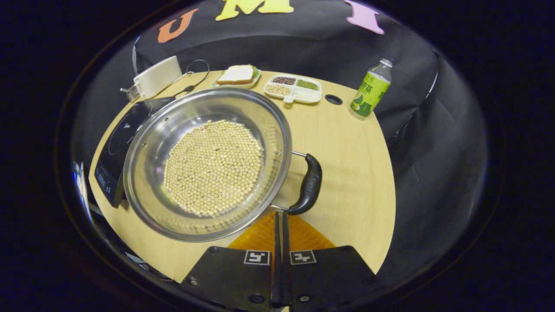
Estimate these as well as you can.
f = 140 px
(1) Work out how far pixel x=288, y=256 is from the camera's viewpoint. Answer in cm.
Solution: 6.5 cm
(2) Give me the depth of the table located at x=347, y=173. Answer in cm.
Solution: 22.9 cm
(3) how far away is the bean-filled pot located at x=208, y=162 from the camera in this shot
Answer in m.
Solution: 0.208 m
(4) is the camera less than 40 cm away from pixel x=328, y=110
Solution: Yes
